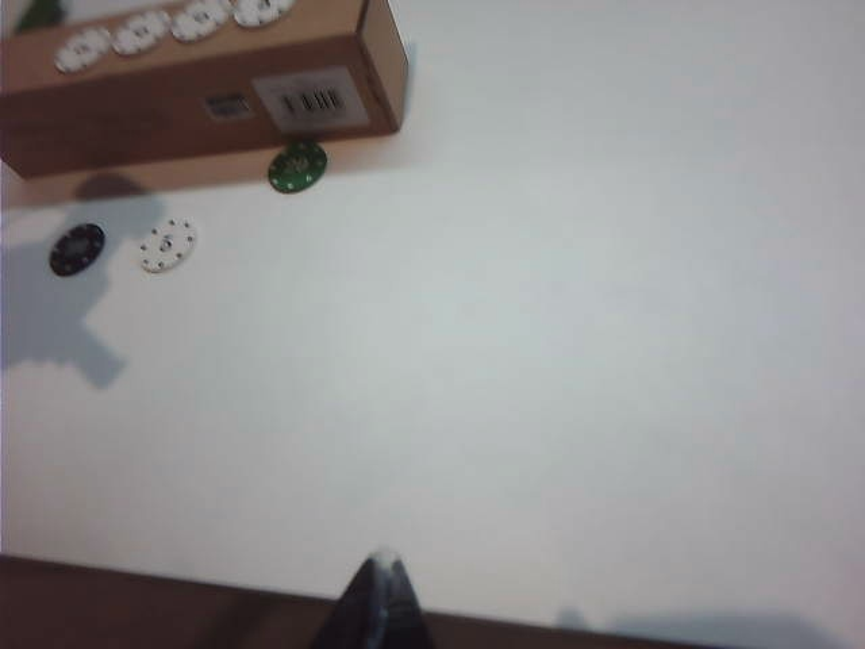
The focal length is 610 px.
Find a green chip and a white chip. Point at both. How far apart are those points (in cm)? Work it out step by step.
Green chip: pixel (302, 162), depth ≈ 38.2 cm
White chip: pixel (169, 244), depth ≈ 37.8 cm
Gap in the image plane ≈ 9.5 cm
Depth gap = 38.2 - 37.8 = 0.4 cm
Straight-line distance = sqrt(gap in the image plane^2 + depth gap^2) = sqrt(9.5^2 + 0.4^2) = 9.5 cm
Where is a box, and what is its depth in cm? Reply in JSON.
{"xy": [319, 73], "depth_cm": 34.4}
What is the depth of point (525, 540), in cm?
24.4
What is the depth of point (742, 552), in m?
0.223
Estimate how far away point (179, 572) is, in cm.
27.4
